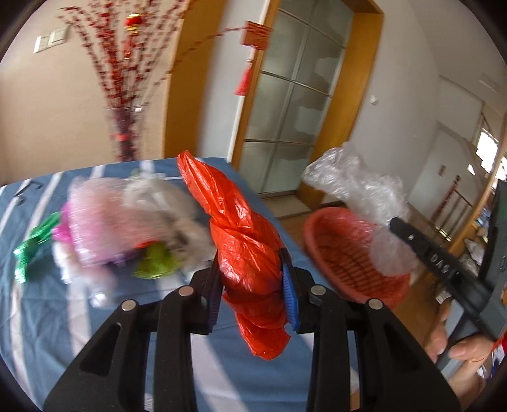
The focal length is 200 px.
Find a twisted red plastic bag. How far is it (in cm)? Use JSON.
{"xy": [244, 240], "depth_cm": 10.1}
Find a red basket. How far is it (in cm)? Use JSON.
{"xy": [345, 253], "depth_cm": 52.5}
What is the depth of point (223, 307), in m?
0.208
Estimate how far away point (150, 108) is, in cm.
66.5
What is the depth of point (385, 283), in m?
0.376
